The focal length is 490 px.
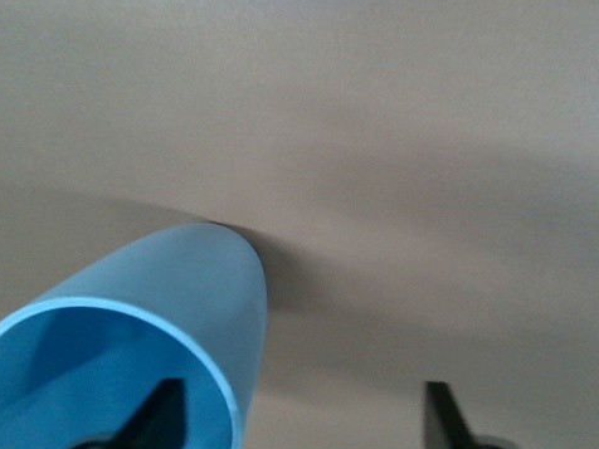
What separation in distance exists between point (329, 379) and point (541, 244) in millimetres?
125

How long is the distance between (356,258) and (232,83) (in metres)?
0.096

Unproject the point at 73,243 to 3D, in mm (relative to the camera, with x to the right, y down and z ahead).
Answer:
(-108, 9, 243)

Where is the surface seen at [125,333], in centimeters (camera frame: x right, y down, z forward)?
(-7.5, 4.7, 21.6)

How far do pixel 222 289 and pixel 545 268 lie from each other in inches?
5.99

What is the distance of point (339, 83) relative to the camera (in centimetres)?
20.6

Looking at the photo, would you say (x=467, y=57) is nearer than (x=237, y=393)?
No

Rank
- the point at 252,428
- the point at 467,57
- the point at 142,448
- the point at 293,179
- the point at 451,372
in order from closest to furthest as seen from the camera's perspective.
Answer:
the point at 142,448
the point at 467,57
the point at 293,179
the point at 451,372
the point at 252,428

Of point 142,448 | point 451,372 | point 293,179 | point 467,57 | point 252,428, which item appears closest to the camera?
point 142,448

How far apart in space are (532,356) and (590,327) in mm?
31

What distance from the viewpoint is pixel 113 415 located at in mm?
188

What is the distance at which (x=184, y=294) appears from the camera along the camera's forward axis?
0.488ft

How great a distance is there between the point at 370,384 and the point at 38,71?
214 mm

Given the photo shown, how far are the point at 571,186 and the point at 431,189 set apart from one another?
0.207 ft

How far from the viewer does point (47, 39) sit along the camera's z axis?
0.701ft

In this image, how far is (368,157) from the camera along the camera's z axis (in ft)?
0.703

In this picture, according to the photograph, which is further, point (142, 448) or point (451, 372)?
point (451, 372)

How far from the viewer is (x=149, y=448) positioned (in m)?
0.129

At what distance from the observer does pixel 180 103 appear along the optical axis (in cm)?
21.6

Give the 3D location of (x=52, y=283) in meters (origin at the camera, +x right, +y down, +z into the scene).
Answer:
(-0.122, 0.029, 0.252)

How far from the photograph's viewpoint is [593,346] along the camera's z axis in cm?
23.1

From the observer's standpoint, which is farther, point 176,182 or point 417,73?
point 176,182

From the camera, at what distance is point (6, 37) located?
216 millimetres
